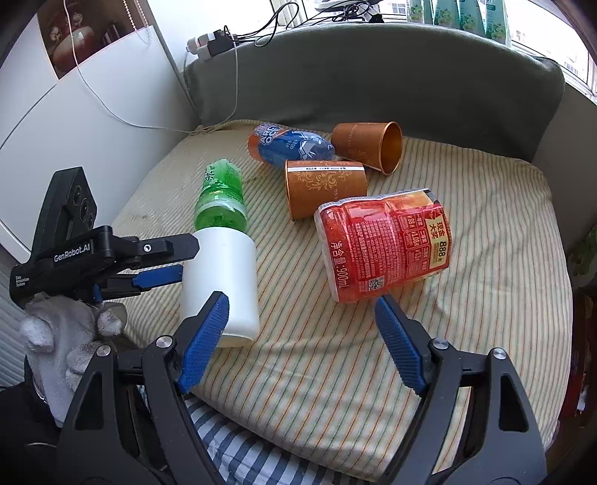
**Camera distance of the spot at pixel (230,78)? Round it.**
About 17 inches.

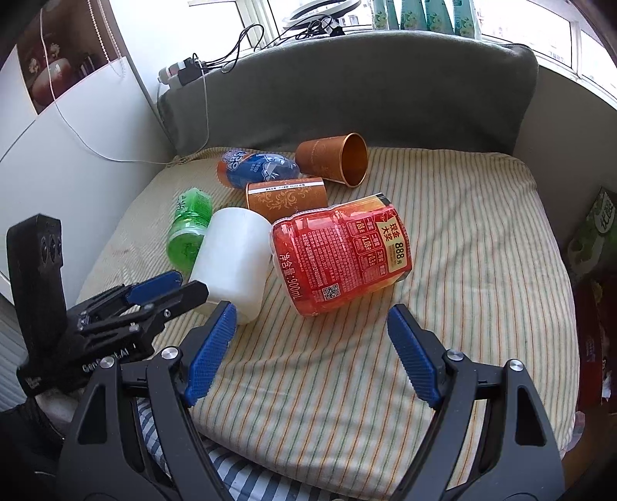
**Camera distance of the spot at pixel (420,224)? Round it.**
About 10 inches.

